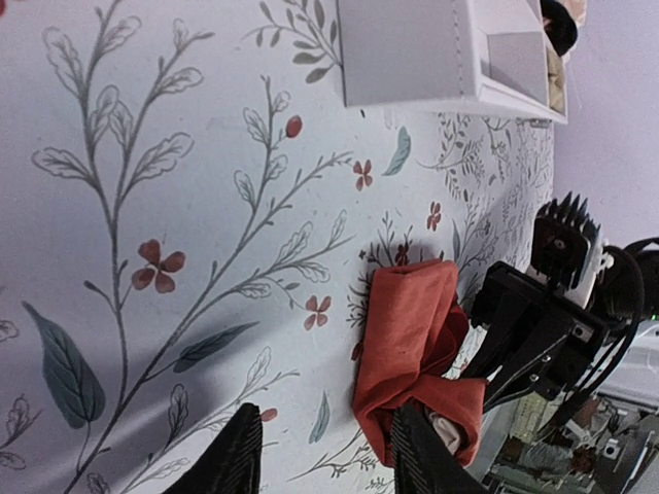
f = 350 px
[request] How far left or right should I steer the arm to line up with the cloth at pixel (417, 326)? (in centimetres)
[reply] right: 4.0
[request] Ignoring left-right and up-down, how far ahead of the fingers along the approach axis is the cloth at pixel (417, 326)? (in centimetres) Digits only.
[reply] 5.8
